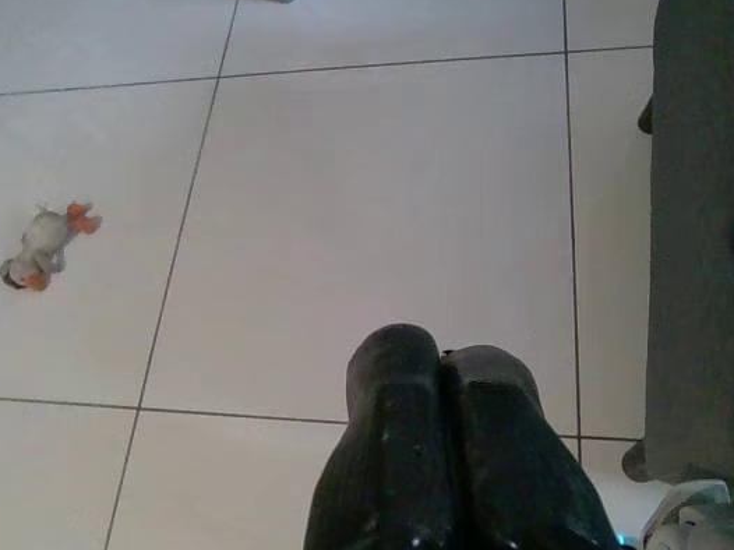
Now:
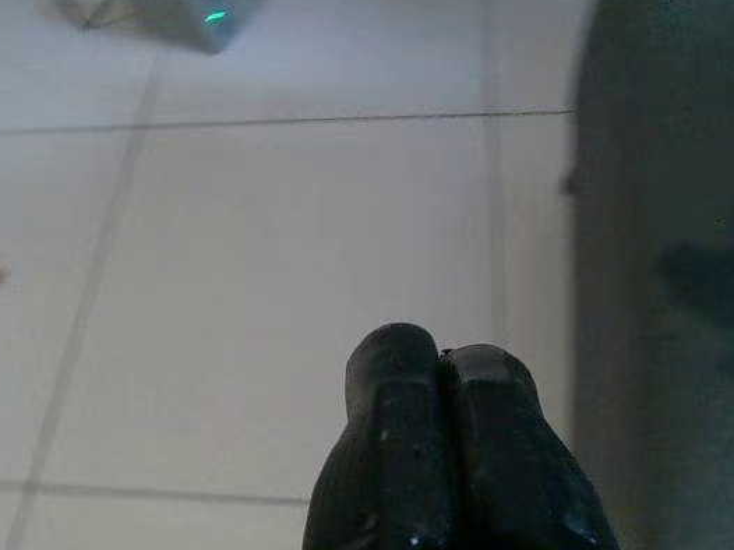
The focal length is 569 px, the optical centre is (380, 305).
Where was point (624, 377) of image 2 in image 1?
[718, 290]
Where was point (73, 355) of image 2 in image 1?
[168, 293]
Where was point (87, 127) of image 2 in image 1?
[169, 79]
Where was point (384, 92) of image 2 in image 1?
[457, 33]
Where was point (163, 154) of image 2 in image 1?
[243, 102]
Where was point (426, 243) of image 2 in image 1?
[500, 184]
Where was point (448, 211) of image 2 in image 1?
[523, 151]
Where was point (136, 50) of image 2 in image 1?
[211, 1]
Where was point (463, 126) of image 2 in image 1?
[539, 65]
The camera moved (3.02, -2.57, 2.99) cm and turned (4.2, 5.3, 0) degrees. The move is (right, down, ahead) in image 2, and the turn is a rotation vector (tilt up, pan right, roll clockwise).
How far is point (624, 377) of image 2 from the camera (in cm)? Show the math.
Same point in image 1: (718, 290)
Lens distortion: small
Corrected for the turn = (718, 290) rotated by (-4.2, -5.3, 0) degrees = (651, 331)
Parallax in y = 331 - 377 = -46 px
Pixels from centre = 331 - 305 = 26 px
Depth = (focal length · move down - pixels from centre · move ahead) / parallax = (569 · (-2.57) - 26 · 2.99) / (-46) = (-1462.33 - 77.74) / (-46) = -1540.07 / (-46) = 33.5 cm
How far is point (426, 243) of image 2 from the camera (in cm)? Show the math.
Same point in image 1: (500, 184)
Lens distortion: small
Corrected for the turn = (500, 184) rotated by (-4.2, -5.3, 0) degrees = (445, 228)
Parallax in x = 445 - 426 = 19 px
Pixels from centre = 445 - 380 = 65 px
Depth = (focal length · move right - pixels from centre · move ahead) / parallax = (569 · 3.02 - 65 · 2.99) / 19 = (1718.38 - 194.35) / 19 = 1524.03 / 19 = 80.2 cm
